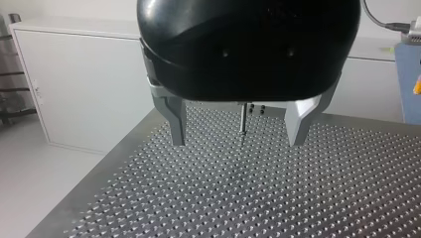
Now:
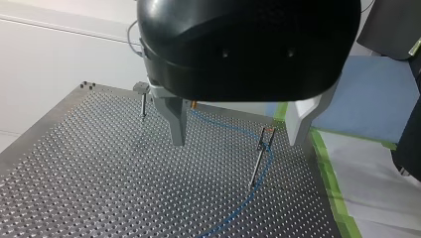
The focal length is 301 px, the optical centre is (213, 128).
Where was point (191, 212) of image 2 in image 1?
out of view
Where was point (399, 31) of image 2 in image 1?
out of view
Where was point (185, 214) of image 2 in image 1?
out of view
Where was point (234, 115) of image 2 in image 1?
[372, 127]
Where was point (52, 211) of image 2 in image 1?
out of view
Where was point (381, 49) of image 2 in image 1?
out of view
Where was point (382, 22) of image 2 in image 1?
out of view
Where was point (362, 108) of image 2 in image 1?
out of view
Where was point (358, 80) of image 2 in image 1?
out of view
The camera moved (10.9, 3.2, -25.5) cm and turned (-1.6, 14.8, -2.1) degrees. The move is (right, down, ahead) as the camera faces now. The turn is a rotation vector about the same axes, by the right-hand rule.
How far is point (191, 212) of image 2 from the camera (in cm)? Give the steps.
In image 1: out of view, so can't triangulate
Depth ≈ 64.3 cm
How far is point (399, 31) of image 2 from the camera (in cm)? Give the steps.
In image 1: out of view, so can't triangulate
Depth ≈ 136.9 cm
